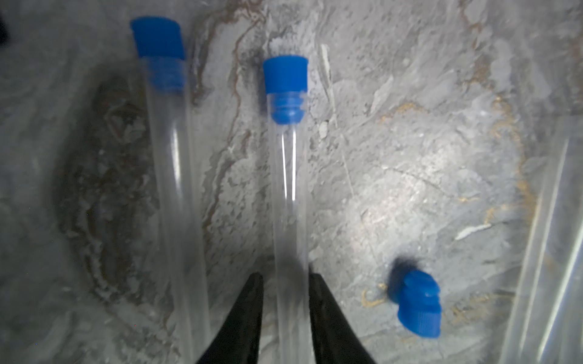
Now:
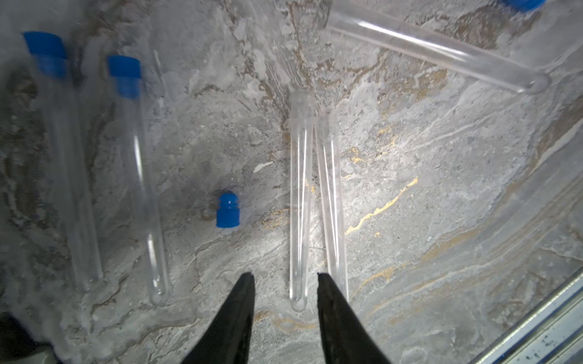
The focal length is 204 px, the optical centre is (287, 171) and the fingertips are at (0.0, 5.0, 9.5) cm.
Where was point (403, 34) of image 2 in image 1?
out of view
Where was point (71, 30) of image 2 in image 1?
[192, 15]
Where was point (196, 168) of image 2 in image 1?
[365, 230]
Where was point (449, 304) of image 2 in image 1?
out of view
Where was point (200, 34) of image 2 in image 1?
[405, 14]
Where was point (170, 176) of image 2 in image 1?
[323, 241]
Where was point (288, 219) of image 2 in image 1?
[500, 309]
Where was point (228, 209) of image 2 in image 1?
[426, 305]
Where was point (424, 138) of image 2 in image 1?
out of view
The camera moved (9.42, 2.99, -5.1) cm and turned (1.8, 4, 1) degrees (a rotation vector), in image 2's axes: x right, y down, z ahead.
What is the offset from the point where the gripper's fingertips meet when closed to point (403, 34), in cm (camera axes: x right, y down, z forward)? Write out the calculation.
Match in image 1: out of view, so can't triangulate
Estimated depth ≈ 13.4 cm
Right of the camera ≈ 7.6 cm
Down from the camera ≈ -8.5 cm
Offset = (right, down, depth) - fingertips = (7.6, -8.5, 13.4) - (0.0, 5.0, 9.5) = (7.6, -13.5, 3.9) cm
Between the fingers? no
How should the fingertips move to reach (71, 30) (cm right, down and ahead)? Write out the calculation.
Match in image 1: (192, 15)
Lens distortion: small
Without the rotation = (192, 15) rotated by (-1.8, -4, -1) degrees = (174, 21)
Shift in x = 174 - 71 = 103 px
Pixels from centre = 174 - 287 = -113 px
Depth = (focal length * move right - pixels from centre * move ahead) / shift = (204 * 9.42 - (-113) * (-5.1)) / 103 = (1921.68 - 576.3) / 103 = 1345.38 / 103 = 13.1 cm
Right of the camera ≈ -14.0 cm
Down from the camera ≈ -8.5 cm
Offset = (right, down, depth) - fingertips = (-14.0, -8.5, 13.1) - (0.0, 5.0, 9.5) = (-14.0, -13.5, 3.6) cm
Between the fingers? no
